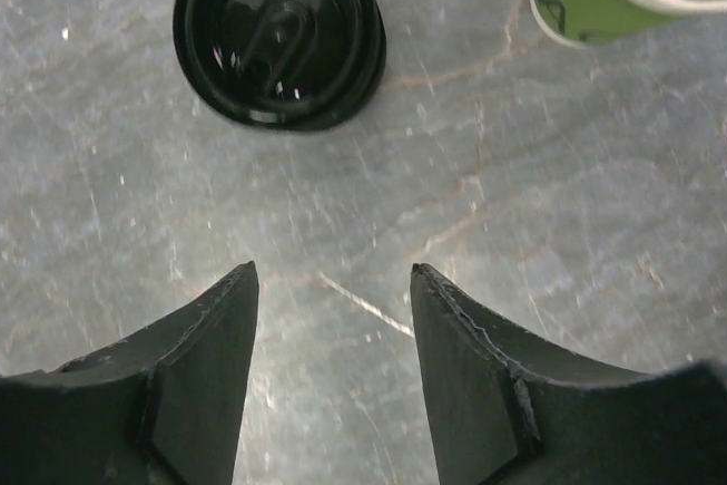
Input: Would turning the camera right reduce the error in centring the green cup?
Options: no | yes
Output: yes
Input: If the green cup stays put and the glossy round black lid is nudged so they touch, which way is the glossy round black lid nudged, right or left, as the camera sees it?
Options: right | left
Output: right
